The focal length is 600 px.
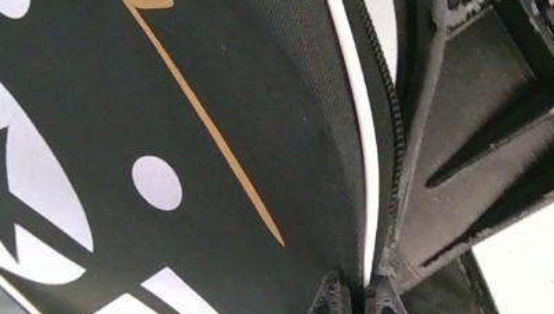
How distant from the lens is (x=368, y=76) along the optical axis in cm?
11.8

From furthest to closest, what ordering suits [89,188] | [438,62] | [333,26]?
1. [89,188]
2. [438,62]
3. [333,26]

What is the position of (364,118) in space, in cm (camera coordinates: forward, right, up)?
(12.0, 1.8, 0.8)

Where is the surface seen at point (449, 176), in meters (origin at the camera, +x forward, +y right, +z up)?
(0.169, 0.051, -0.006)

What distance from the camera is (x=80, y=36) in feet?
0.551

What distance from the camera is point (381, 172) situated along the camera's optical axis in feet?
0.397

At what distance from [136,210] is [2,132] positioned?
0.167ft

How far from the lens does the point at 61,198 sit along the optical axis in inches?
7.87

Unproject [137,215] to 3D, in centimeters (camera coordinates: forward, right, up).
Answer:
(18.6, -4.1, -1.8)

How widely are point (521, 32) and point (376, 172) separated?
0.069 m

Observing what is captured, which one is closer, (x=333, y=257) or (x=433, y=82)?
(x=333, y=257)

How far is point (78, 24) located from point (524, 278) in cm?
32.3

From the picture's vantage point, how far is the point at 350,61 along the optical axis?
0.119 metres

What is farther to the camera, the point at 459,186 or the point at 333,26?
the point at 459,186

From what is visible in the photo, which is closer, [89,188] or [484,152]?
[484,152]

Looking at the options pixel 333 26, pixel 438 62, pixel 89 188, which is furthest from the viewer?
pixel 89 188

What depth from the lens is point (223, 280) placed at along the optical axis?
0.176 metres

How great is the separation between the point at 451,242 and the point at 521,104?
4.6 centimetres

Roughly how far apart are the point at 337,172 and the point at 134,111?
2.61 inches

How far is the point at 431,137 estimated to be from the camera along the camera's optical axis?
0.558ft

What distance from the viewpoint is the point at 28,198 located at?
207 millimetres

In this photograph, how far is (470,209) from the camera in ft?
0.566

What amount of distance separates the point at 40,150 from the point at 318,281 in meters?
0.100
